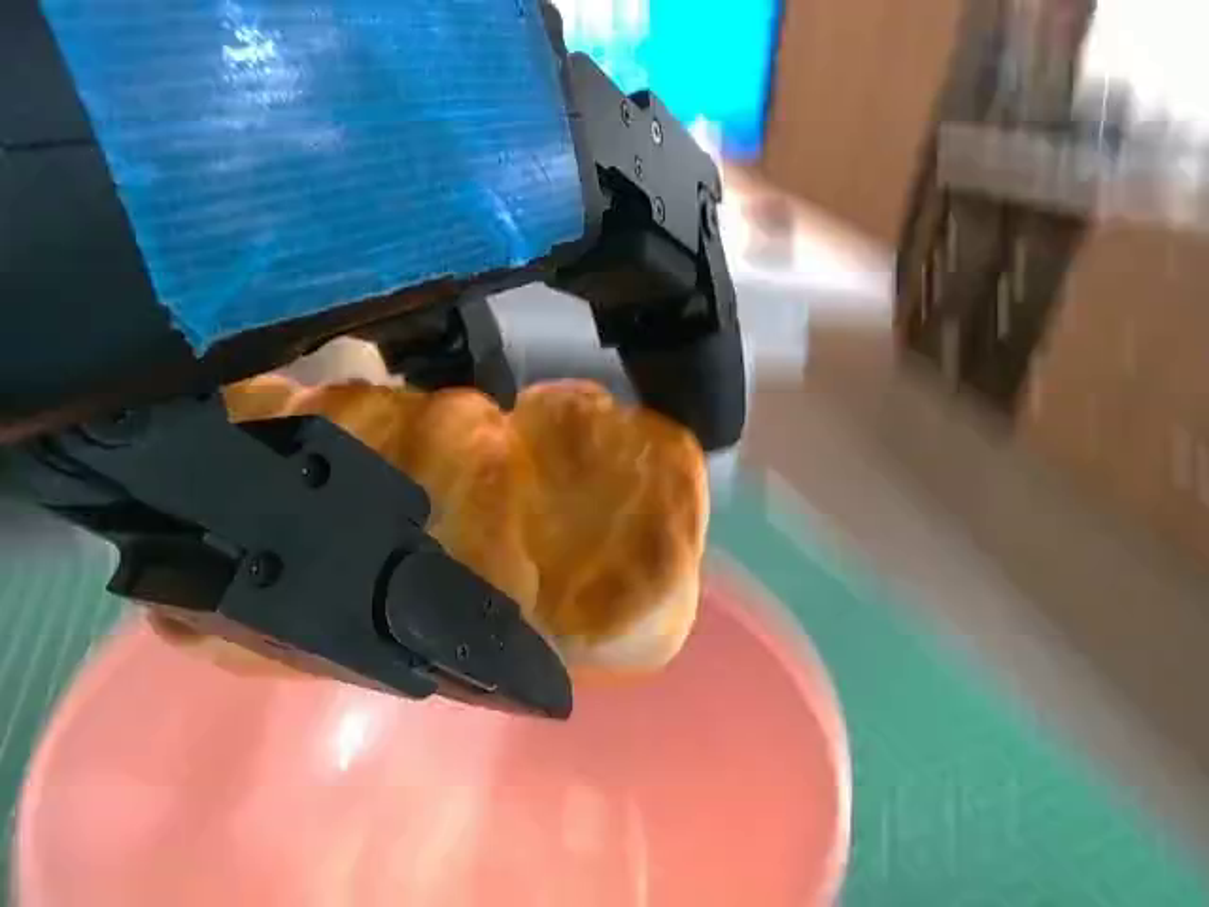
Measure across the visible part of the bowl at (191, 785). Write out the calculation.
Real size ≈ 18.5 cm
Edges: (42, 742), (845, 742)
Apparent size = 845 − 42 = 803 px
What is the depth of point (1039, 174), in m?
2.580
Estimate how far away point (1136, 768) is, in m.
1.392
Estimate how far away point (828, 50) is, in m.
3.151
